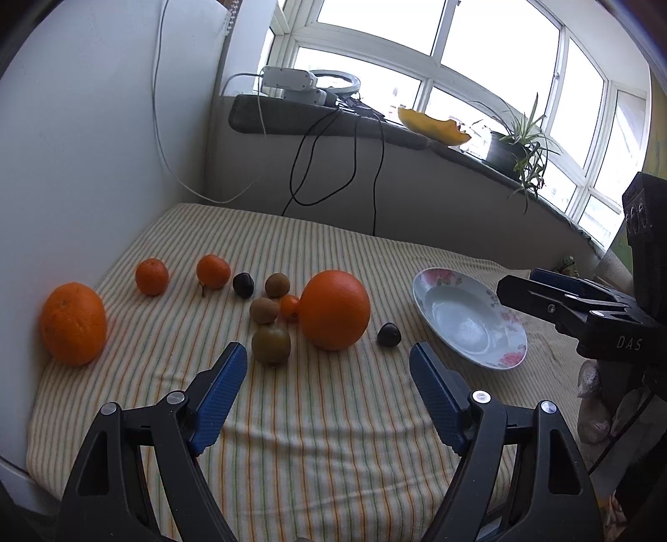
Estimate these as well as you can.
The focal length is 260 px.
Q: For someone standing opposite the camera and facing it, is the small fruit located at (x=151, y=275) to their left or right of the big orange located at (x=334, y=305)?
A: Right.
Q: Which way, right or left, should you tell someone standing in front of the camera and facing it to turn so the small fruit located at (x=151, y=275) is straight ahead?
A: Right.
